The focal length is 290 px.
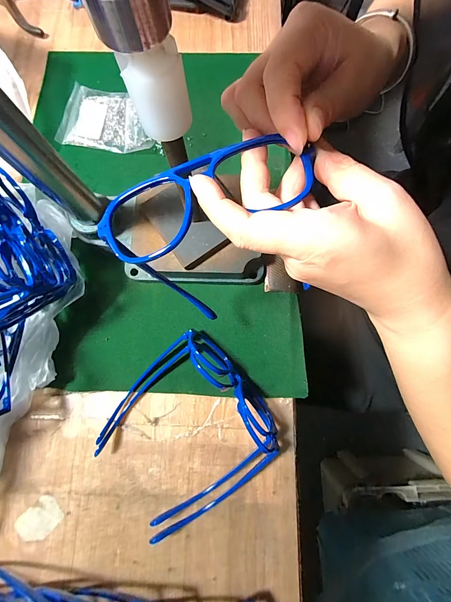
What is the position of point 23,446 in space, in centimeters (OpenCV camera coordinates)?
(-19.2, 13.6, 29.6)

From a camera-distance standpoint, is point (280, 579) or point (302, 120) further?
point (280, 579)

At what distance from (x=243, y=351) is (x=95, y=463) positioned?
17.5 cm

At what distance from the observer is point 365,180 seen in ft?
0.45

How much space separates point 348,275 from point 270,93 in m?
0.10

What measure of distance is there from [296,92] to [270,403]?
262mm

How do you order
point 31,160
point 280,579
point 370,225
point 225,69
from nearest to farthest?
point 370,225 < point 31,160 < point 280,579 < point 225,69

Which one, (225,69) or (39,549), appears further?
(225,69)

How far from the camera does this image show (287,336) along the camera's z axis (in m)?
0.30

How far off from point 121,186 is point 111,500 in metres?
0.32

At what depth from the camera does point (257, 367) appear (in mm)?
303

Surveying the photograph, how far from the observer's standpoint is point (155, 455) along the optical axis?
0.29 meters

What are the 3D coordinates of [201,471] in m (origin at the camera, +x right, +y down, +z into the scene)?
(-0.022, 0.159, 0.293)

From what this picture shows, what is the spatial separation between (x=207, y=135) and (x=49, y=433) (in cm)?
36.4

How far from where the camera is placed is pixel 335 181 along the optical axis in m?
0.14

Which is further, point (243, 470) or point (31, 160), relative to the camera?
point (243, 470)

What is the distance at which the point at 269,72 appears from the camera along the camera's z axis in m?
0.13

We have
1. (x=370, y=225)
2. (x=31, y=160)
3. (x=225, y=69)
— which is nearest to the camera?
(x=370, y=225)

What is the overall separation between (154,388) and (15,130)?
23.8cm

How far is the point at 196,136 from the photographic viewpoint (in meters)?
0.34

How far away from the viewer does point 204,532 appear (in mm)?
284

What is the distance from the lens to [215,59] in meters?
0.36

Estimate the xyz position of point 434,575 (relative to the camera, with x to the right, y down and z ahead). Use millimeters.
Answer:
(303, 391, 453)
